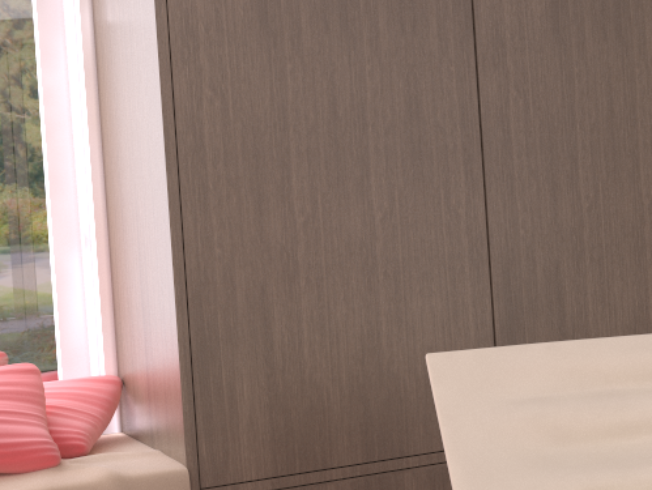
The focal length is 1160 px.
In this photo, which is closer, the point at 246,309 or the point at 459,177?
the point at 246,309

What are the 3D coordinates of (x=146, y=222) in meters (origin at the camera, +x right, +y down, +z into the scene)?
(-0.37, -0.05, 2.46)

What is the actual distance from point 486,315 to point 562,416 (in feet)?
2.73

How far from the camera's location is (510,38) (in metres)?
2.58

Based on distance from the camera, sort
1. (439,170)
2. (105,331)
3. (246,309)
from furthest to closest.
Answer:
(105,331), (439,170), (246,309)

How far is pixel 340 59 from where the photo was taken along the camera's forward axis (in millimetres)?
2428

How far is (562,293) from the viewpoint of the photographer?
261 cm

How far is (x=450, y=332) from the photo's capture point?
98.4 inches

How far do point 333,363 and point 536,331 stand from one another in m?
0.49

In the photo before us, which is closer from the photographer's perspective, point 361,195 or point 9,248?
point 361,195

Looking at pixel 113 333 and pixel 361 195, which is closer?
pixel 361 195

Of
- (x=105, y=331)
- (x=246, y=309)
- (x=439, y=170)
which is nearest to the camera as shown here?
(x=246, y=309)

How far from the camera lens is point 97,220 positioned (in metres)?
2.84

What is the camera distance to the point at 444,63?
2.52 metres

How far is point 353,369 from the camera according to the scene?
2.42m

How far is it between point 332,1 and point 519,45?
1.49 feet

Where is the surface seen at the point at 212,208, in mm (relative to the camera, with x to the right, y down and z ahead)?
(-221, -72, 2318)

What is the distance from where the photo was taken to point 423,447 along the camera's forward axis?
8.10 ft

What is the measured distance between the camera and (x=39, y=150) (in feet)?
9.56

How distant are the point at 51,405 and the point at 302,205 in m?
0.73

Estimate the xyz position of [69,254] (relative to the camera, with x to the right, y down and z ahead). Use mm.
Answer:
(-621, 23, 2911)

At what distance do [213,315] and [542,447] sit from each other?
84 centimetres

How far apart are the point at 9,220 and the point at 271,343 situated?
88 cm
